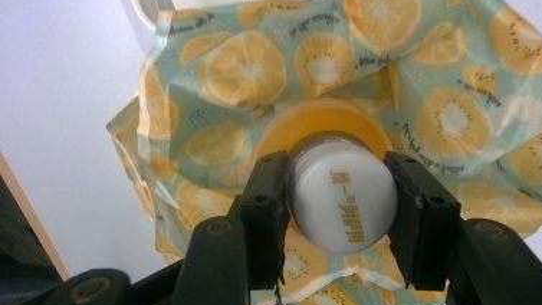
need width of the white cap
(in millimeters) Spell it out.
Thirty millimetres

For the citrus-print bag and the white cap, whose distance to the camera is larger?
The citrus-print bag

